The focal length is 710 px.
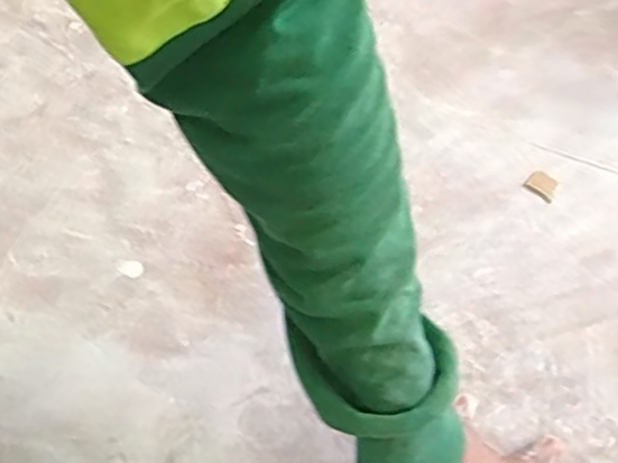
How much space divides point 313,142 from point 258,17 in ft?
0.190

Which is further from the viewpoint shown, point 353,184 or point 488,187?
point 488,187

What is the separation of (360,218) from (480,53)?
19.10 inches

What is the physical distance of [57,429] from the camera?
1.675 ft

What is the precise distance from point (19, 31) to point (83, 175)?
0.213m

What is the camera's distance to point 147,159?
2.134ft

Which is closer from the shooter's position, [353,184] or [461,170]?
[353,184]

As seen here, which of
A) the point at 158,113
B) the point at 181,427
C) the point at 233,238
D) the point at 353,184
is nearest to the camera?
the point at 353,184

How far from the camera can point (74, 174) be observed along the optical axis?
643 mm

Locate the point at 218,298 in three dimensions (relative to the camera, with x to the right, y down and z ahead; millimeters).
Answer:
(-73, 54, 573)

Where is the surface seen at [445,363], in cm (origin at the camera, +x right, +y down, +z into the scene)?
(7.1, 6.9, 37.7)

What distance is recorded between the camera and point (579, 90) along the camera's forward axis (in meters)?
0.721

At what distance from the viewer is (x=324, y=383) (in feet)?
1.240

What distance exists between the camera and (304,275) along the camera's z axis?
0.344 metres

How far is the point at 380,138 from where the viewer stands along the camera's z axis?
0.322 m

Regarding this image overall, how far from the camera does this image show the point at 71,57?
0.718m

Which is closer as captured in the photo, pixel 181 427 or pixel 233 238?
pixel 181 427

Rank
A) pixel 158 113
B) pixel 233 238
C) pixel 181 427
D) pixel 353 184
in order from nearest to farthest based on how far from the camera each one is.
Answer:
pixel 353 184
pixel 181 427
pixel 233 238
pixel 158 113

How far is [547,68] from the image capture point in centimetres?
74.0

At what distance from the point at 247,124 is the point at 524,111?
1.552 feet

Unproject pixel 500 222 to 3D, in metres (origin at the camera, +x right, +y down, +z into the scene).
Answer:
(0.166, -0.008, 0.625)

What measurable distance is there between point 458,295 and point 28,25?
1.721ft

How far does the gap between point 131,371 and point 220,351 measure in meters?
0.069
